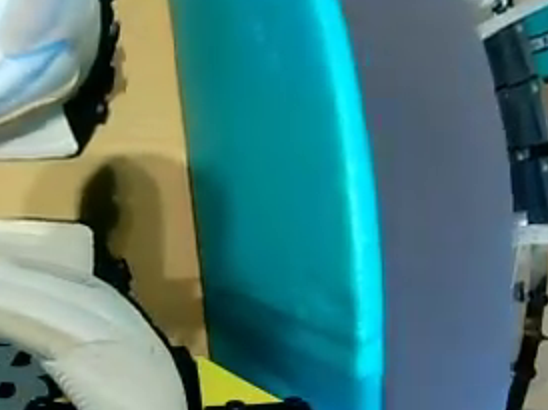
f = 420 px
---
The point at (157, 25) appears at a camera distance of 0.222 meters.
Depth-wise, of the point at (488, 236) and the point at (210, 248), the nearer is the point at (210, 248).
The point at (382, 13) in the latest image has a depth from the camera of 0.311 meters.
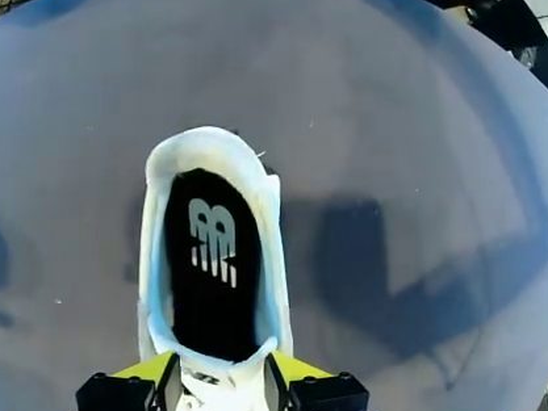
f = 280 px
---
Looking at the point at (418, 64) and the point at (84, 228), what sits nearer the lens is the point at (84, 228).
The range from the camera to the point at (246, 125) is 0.223 meters.
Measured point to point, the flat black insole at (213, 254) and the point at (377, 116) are 0.193 meters apart.
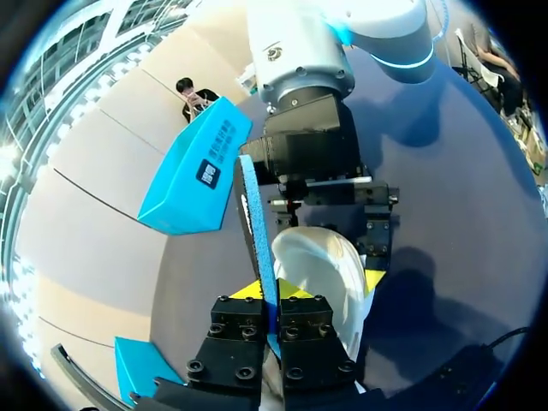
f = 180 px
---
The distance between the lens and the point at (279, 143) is 0.093 meters.
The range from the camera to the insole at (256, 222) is 0.088 meters.
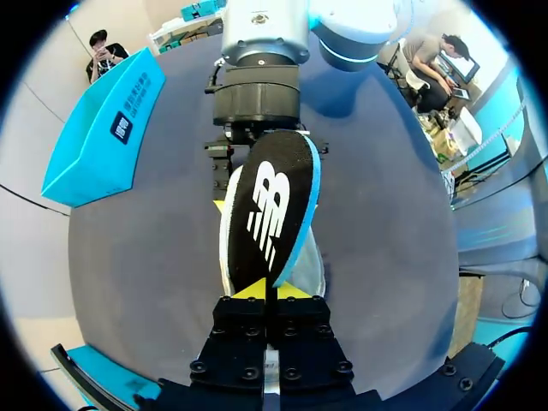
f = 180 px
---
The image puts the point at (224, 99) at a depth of 0.102 meters.
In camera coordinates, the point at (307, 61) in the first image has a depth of 0.113 meters.
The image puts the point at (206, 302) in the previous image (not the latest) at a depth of 0.314 meters.
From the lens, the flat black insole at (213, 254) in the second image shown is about 0.174 meters away.
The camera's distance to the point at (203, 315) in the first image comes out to 0.225 meters.
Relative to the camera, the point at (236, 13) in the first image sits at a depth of 0.147 meters.
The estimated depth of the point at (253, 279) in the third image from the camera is 0.275 meters.
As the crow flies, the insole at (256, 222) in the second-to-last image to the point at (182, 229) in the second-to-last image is 0.423 meters.
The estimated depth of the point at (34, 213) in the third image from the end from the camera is 0.192 meters.
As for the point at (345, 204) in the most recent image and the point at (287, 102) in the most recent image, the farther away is the point at (345, 204) in the most recent image.
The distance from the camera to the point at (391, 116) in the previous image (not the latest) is 0.242 meters.
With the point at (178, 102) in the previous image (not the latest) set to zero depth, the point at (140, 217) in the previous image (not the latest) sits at -1.266 meters.
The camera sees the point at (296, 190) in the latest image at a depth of 0.089 meters.
